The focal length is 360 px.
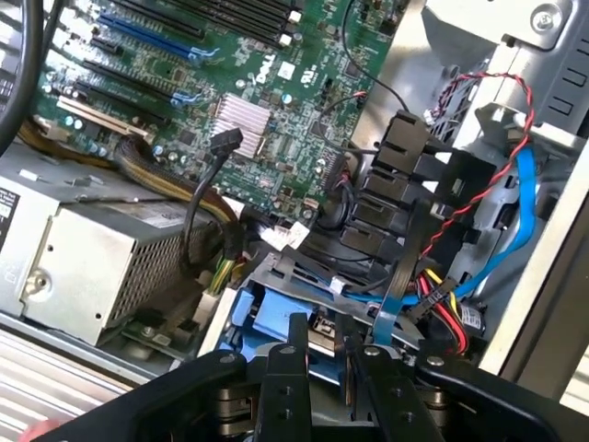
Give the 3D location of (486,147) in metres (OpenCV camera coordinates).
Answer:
(0.126, -0.051, 0.236)

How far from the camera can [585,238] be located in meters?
0.17

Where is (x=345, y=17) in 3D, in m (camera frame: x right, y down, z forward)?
(0.043, -0.173, 0.301)

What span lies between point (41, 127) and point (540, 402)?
0.37 metres

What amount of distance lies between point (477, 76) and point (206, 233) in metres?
0.23

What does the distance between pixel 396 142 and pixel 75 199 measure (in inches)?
7.92

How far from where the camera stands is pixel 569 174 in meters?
0.17

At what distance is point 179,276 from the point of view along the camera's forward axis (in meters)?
0.29

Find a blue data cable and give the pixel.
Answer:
(525,212)

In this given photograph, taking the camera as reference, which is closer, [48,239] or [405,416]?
[405,416]

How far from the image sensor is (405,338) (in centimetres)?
20.2

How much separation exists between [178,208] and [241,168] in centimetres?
6.7

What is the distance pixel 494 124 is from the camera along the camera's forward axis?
194mm

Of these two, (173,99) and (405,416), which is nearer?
(405,416)

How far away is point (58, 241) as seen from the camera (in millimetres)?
186

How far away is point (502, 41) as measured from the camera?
236mm

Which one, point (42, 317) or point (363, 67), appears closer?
point (42, 317)

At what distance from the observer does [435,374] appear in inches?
3.89
